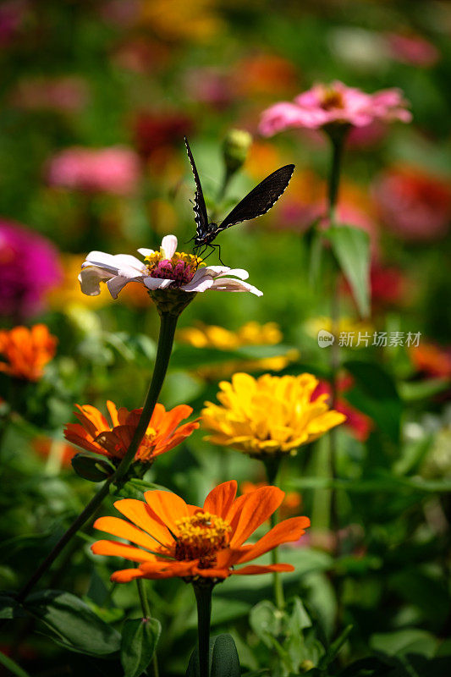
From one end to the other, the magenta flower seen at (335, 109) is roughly 2.9 in.
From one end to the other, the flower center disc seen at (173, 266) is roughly 0.7 in.
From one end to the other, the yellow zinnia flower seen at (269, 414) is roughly 2.2 in.
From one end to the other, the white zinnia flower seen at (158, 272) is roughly 2.3 in.
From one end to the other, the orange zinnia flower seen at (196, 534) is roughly 2.9 in.
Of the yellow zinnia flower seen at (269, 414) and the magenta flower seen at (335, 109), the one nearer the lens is the yellow zinnia flower.
